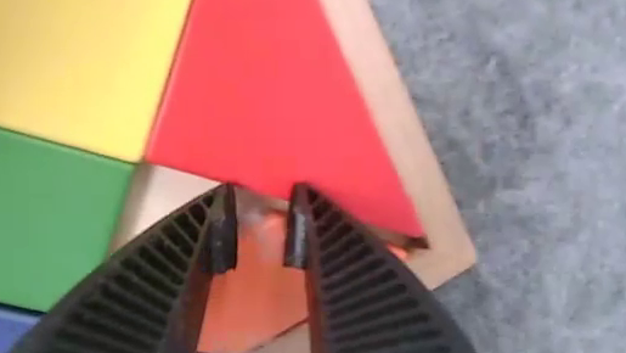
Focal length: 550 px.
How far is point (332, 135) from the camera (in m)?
0.127
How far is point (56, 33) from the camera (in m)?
0.111
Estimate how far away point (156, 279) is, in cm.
9.7
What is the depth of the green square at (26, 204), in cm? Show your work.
True span: about 3.5 cm
Edges: (0, 301), (44, 141)
Span in the image = sqrt((44 - 0)^2 + (301 - 141)^2) = 166 px
Depth = focal length * true span / span in the image = 550 * 3.5 / 166 = 11.6 cm
